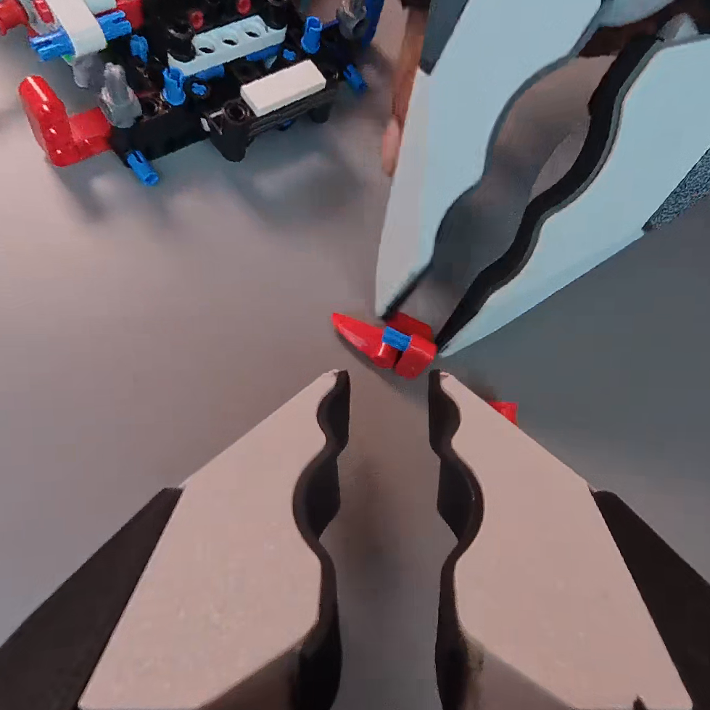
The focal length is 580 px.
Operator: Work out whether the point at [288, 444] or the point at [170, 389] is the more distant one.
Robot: point at [170, 389]
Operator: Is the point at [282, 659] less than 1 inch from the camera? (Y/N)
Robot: N
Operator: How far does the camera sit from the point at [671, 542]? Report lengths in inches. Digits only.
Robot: 7.1
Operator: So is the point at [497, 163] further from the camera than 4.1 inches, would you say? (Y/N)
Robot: Y
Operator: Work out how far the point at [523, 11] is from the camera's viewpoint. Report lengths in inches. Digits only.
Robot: 5.3
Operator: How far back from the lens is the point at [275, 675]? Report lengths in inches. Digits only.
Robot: 2.5
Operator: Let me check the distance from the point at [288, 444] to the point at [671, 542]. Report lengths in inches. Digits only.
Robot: 5.8
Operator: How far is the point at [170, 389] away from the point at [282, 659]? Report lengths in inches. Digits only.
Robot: 4.2
